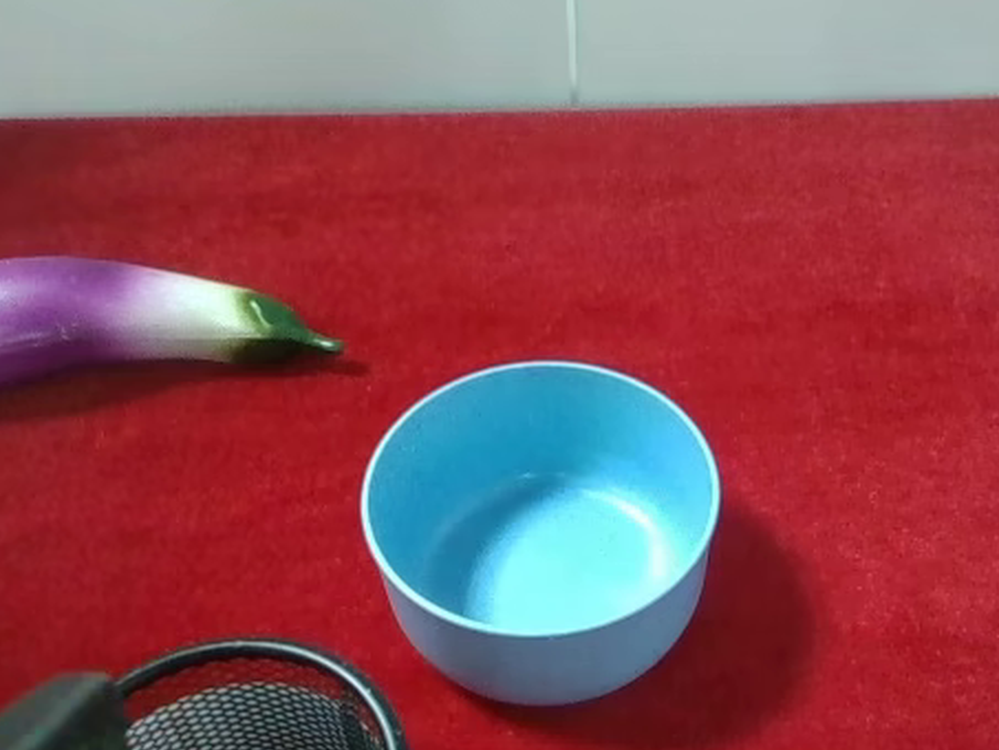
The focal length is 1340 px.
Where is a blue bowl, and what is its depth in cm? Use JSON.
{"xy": [539, 528], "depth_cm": 47.5}
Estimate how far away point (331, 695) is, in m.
0.338
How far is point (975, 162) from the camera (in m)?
0.636
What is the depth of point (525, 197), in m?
0.616
